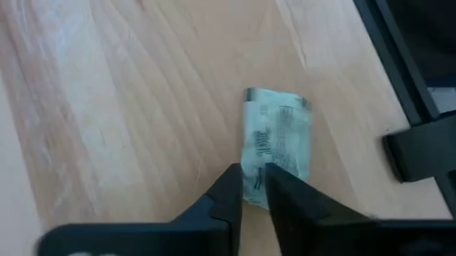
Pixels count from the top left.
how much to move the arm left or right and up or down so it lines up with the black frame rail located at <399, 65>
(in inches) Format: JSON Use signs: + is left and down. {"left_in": -2.7, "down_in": -1.9}
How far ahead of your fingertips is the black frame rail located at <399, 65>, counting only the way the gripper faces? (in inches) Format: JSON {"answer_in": 0.5}
